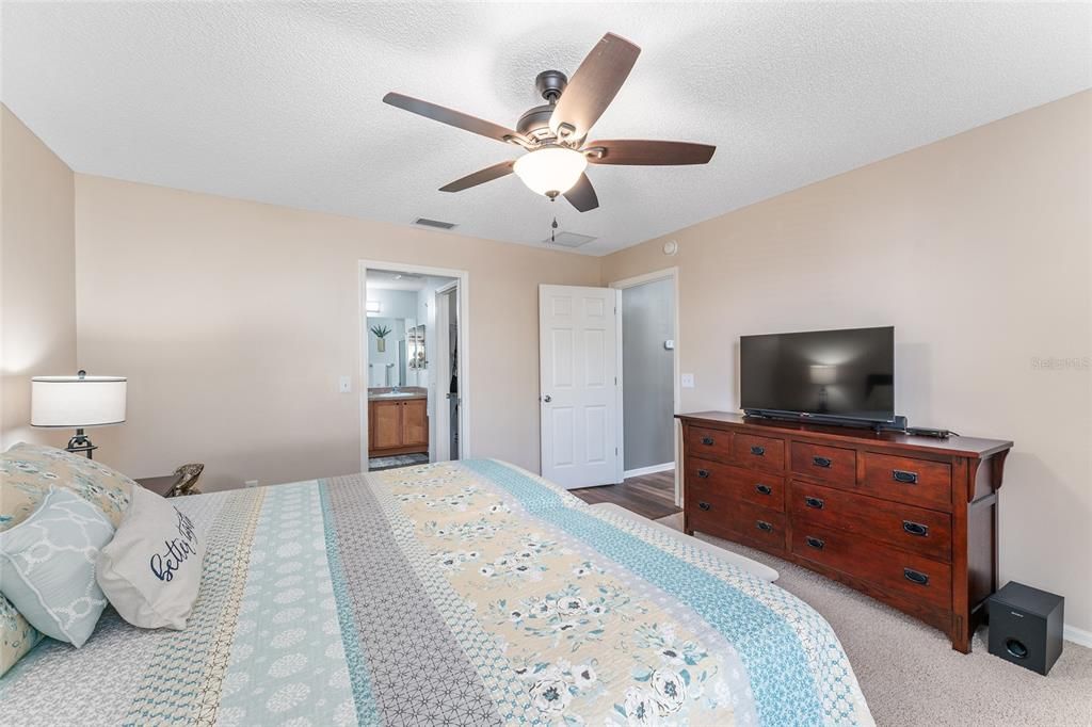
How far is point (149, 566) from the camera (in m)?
1.074
